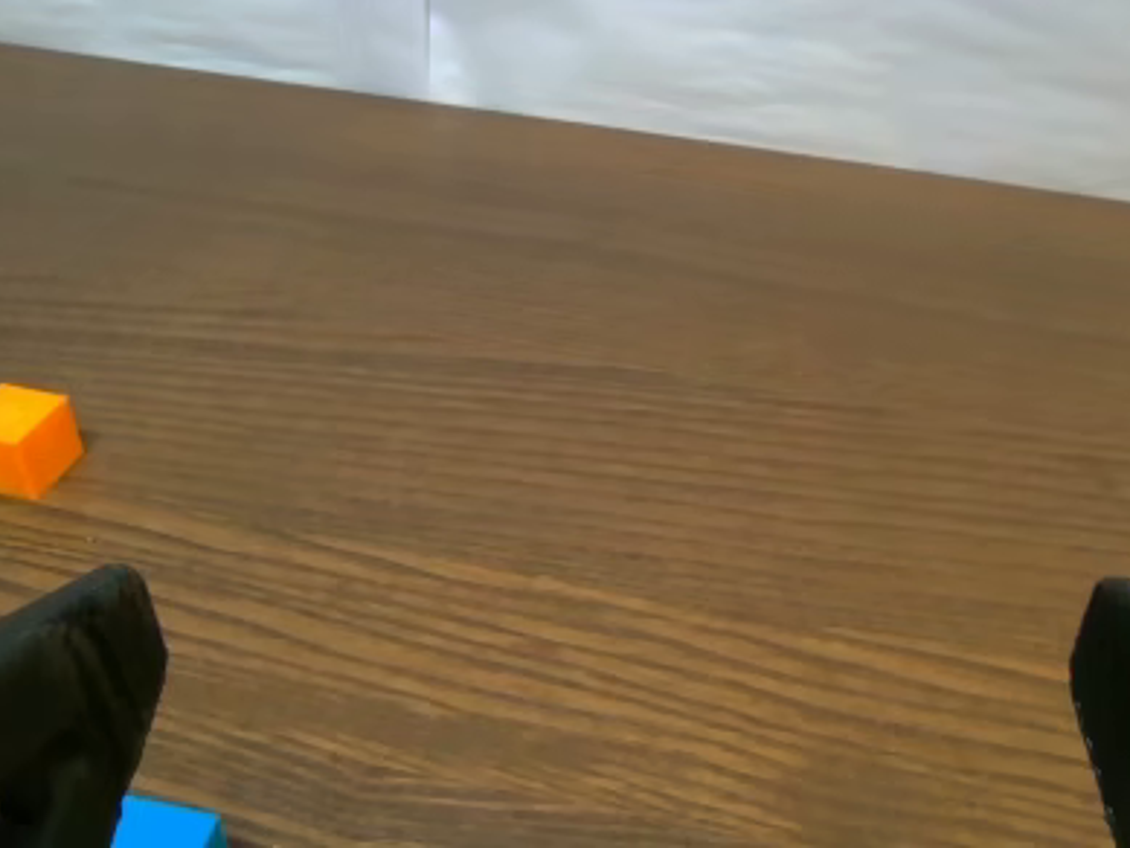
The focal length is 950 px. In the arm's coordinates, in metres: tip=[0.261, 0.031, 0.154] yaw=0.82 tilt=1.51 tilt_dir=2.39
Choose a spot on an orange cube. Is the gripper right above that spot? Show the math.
Orange cube: pixel (18, 445)
Spot straight below the gripper: below the image
Gap right in the image ≈ -0.192 m
Gap up in the image ≈ 0.176 m
Image right, in the arm's axes = (cos(yaw), sin(yaw)) = (cos(0.82), sin(0.82)) = (0.682, 0.731)
Image up, in the arm's axes = (-sin(yaw), cos(yaw)) = (-0.731, 0.682)
Move = gap right · image right + gap up · image up = -0.192 · (0.682, 0.731) + 0.176 · (-0.731, 0.682) = (-0.260, -0.020) m
Target = tip + move = (0.261, 0.031) + (-0.260, -0.020) = (0.001, 0.011) m
Length of the move = √((-0.260)² + (-0.020)²) = 0.261 m
Lined up (within 0.02 m)? 0.261 ≥ 0.02, so no
